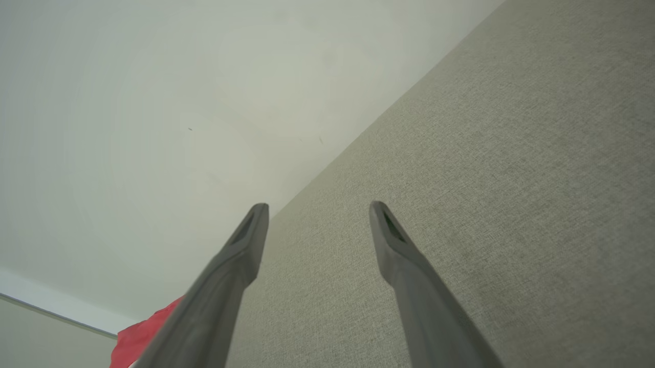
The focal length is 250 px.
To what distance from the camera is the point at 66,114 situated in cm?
56.6

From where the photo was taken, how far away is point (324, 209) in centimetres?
35.3

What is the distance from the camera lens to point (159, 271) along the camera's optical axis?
881mm

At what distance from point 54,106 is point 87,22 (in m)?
0.231

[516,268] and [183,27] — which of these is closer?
[516,268]

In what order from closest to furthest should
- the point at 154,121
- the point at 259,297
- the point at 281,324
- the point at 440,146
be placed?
the point at 440,146 → the point at 281,324 → the point at 259,297 → the point at 154,121

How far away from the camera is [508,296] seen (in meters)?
0.143

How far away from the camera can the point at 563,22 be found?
0.220 m

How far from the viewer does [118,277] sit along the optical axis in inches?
35.29

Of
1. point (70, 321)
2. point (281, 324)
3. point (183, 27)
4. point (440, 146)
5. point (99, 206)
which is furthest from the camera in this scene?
point (70, 321)

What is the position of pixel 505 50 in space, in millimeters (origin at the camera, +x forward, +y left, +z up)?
(259, -190, 163)

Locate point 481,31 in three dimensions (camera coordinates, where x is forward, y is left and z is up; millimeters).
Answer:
(330, -208, 234)

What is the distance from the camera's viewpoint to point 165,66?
0.515m

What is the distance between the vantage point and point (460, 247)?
17.9 centimetres

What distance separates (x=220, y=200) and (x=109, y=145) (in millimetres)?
296

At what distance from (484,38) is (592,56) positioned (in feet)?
0.541

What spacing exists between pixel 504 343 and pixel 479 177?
0.118m

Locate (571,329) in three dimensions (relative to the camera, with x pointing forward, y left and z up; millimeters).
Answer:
(117, -120, -62)

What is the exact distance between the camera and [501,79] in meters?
0.237

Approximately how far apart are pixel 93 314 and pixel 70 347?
133mm

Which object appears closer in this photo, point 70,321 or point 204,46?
point 204,46

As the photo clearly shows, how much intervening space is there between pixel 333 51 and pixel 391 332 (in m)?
0.517
